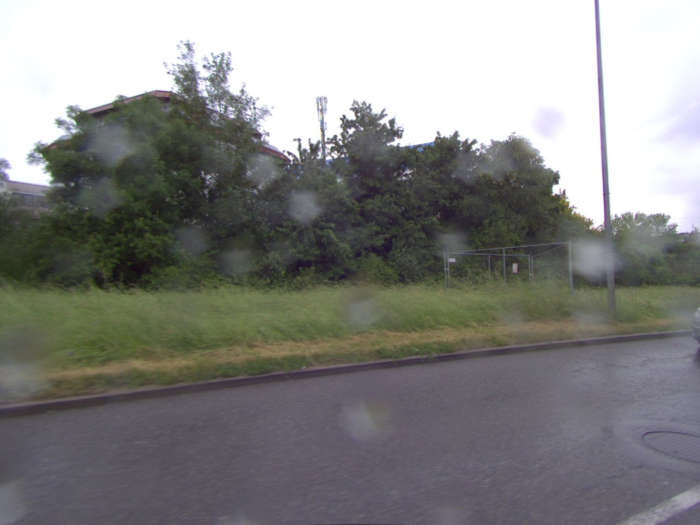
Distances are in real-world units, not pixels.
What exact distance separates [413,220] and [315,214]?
7382 millimetres

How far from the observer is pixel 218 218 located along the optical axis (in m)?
20.1

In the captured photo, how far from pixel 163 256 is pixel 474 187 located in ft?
63.2

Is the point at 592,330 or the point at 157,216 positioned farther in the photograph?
the point at 157,216

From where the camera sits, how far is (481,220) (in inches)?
968

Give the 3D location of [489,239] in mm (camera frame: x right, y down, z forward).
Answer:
(8078, -1294, 24746)

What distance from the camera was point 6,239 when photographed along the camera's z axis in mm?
20147

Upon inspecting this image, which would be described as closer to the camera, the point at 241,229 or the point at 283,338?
the point at 283,338

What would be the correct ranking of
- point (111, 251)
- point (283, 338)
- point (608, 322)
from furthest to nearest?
1. point (111, 251)
2. point (608, 322)
3. point (283, 338)

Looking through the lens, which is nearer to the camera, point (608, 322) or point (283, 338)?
point (283, 338)

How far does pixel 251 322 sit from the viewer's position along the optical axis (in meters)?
6.81

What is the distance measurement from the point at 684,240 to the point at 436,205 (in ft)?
167

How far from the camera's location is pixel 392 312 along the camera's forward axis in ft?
26.5

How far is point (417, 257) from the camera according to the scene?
23610 mm

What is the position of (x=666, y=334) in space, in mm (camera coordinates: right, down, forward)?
(6976, 1511, 9327)

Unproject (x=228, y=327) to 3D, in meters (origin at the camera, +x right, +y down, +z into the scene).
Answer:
(-1.81, 0.94, 6.47)

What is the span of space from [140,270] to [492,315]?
15.2 m

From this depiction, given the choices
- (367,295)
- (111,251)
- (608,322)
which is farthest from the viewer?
(111,251)

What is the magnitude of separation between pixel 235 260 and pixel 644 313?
16.0m

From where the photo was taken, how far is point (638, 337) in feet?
28.6

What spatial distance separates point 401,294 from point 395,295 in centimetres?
38

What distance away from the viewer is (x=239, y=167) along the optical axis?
2419 cm

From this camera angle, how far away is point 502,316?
29.8ft
